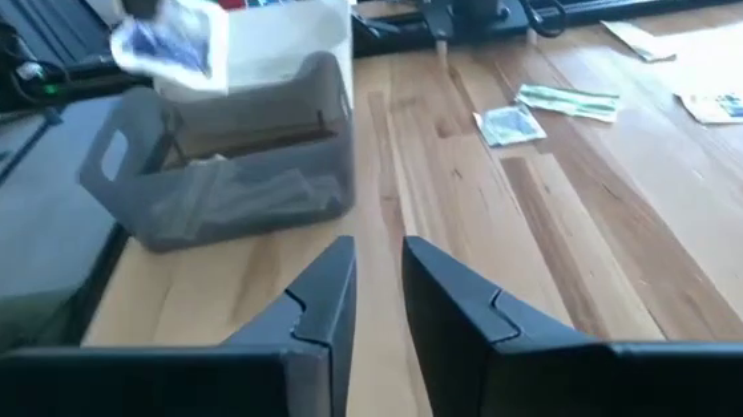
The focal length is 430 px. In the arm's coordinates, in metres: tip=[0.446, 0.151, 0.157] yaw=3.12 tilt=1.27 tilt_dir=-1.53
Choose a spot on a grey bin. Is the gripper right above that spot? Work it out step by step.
Grey bin: at (242, 178)
Where the gripper would land: below the image
Gap right in the image ≈ -0.099 m
Gap up in the image ≈ 0.161 m
Image right, in the arm's axes = (cos(yaw), sin(yaw)) = (cos(3.12), sin(3.12)) = (-1.000, 0.022)
Image up, in the arm's axes = (-sin(yaw), cos(yaw)) = (-0.022, -1.000)
Move = gap right × image right + gap up × image up = -0.099 × (-1.000, 0.022) + 0.161 × (-0.022, -1.000) = (0.095, -0.163) m
New position = tip + move = (0.446, 0.151) + (0.095, -0.163) = (0.541, -0.012) m
Distance to move = √(0.095² + (-0.163)²) = 0.189 m
Lined up (within 0.02 m)? 0.189 ≥ 0.02, so no
